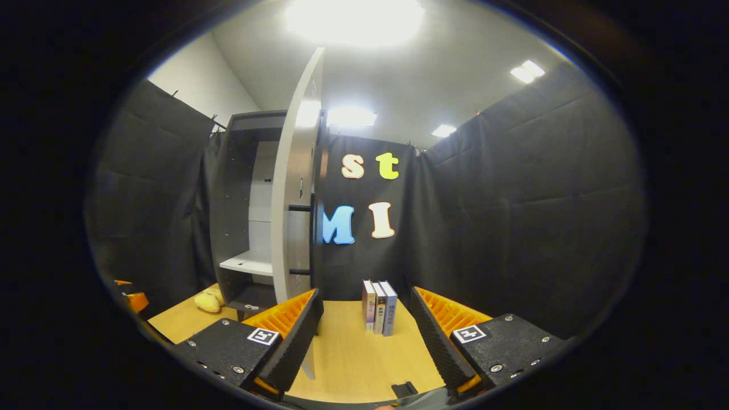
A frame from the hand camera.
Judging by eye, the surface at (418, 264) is 44.1 in from the camera.
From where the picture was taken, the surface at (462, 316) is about 3.3 in away.
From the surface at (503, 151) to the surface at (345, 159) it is 42.4 in.
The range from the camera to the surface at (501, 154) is 24.5 in.
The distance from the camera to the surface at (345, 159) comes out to 53.2 in.
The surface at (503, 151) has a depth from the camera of 24.0 in.
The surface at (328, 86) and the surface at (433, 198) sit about 87.1 in from each other.
